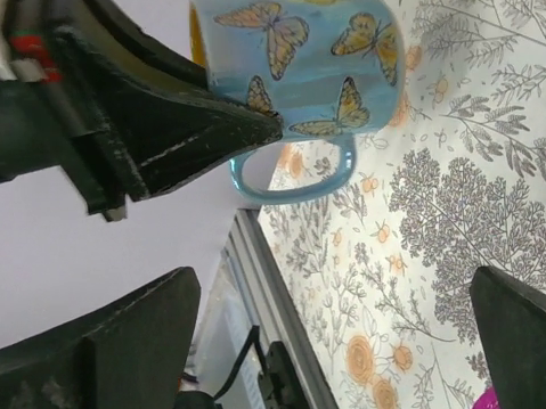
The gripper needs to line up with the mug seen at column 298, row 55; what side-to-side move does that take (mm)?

Maybe 20 millimetres left.

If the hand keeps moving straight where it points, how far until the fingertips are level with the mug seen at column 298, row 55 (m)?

0.145 metres more.

